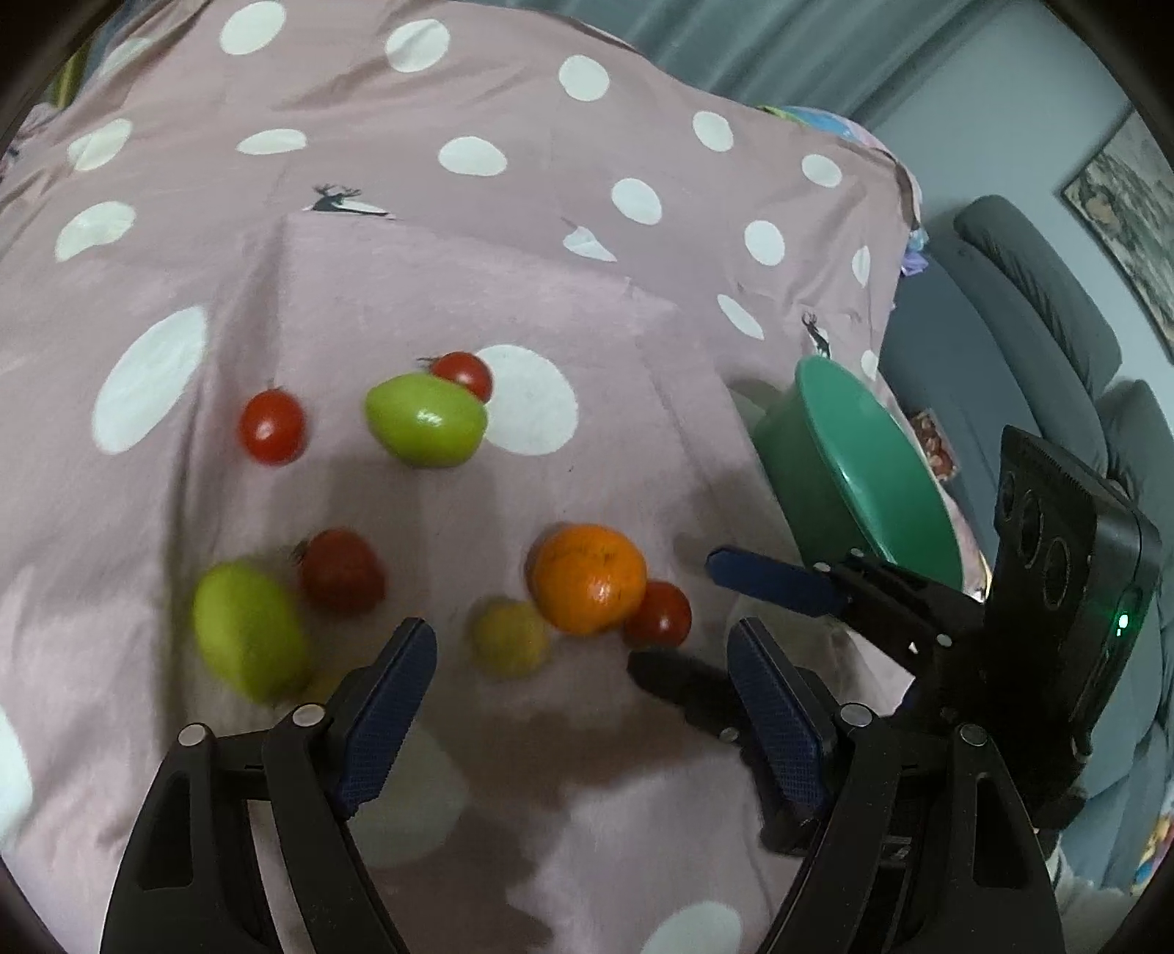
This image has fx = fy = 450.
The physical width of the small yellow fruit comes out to 3 centimeters.
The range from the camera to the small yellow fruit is 14 centimeters.
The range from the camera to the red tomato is 18 centimeters.
